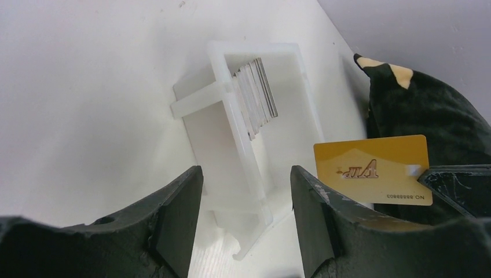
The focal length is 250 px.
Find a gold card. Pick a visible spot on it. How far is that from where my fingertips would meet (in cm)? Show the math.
Where the fingertips would meet: at (246, 171), depth ≈ 14.9 cm
Gold card: at (370, 169), depth ≈ 20.1 cm
Ahead = object depth - fingertip depth = 20.1 - 14.9 = 5.2 cm
Right of the fingertips ≈ 10.0 cm
Down from the fingertips ≈ 0.5 cm
Straight-line distance = √(ahead² + right² + down²) = √(5.2² + 10.0² + 0.5²) = 11.3 cm
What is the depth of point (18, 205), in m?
0.151
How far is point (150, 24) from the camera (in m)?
0.230
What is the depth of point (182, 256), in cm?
10.3
